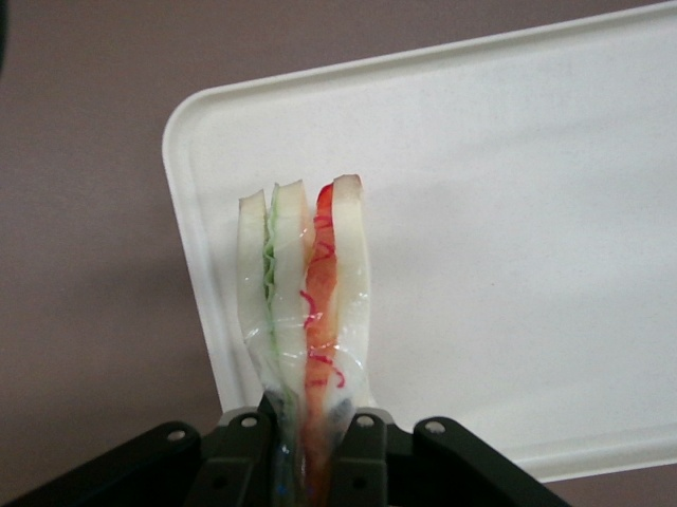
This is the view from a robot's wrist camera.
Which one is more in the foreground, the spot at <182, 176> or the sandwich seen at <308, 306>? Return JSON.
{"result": "sandwich seen at <308, 306>"}
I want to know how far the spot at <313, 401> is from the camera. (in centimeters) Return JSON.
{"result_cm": 11.8}
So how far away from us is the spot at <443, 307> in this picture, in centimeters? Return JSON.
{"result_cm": 25.1}
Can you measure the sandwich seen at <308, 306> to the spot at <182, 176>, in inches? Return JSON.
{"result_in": 5.8}
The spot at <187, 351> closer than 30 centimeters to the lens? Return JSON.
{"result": true}
